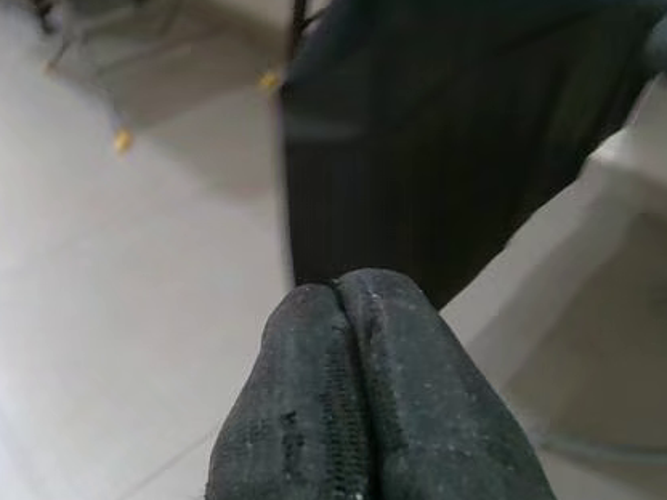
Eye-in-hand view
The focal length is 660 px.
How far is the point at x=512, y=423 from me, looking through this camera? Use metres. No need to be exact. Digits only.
0.07
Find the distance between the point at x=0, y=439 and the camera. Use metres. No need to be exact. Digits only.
0.96
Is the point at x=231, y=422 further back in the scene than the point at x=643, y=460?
no
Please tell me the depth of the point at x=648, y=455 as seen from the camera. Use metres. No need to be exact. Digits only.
0.90
